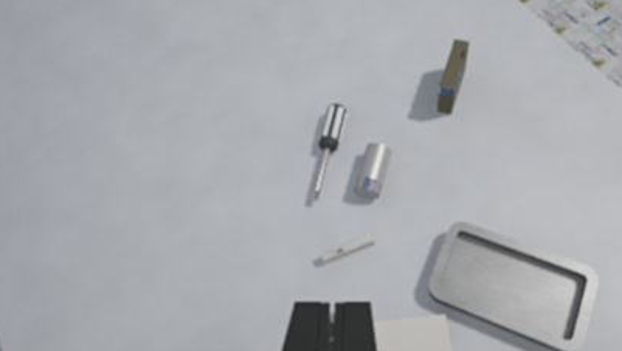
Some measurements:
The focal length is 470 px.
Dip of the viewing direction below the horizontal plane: 62°
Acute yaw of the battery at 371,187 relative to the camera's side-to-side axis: 72°
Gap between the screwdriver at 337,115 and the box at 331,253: 5 centimeters
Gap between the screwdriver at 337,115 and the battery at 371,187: 3 centimeters
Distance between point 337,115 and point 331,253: 14 centimeters
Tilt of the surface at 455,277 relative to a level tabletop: 0°
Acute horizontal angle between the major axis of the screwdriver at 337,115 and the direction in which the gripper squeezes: 78°
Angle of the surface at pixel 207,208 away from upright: 90°
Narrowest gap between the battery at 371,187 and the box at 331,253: 4 centimeters
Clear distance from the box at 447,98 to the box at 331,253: 15 centimeters
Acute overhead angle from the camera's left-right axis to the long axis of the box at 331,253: 19°
